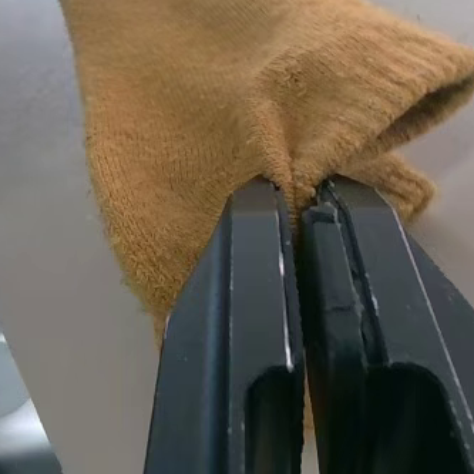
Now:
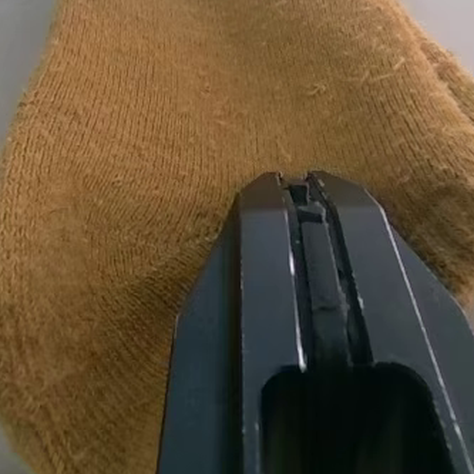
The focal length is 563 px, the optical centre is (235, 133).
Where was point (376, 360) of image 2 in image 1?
on the gripper
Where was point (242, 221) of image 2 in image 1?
on the gripper
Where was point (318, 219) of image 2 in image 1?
on the gripper
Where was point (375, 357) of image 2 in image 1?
on the gripper
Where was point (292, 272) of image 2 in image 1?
on the gripper
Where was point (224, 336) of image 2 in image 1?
on the gripper
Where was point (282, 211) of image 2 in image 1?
on the gripper
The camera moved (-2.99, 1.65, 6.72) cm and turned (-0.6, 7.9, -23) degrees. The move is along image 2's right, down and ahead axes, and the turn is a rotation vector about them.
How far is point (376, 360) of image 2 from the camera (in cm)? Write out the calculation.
In image 1: it moves with the camera, so can't triangulate
Depth by eye ≈ 5.6 cm
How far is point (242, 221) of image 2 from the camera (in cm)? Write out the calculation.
In image 1: it moves with the camera, so can't triangulate
Depth by eye ≈ 7.5 cm
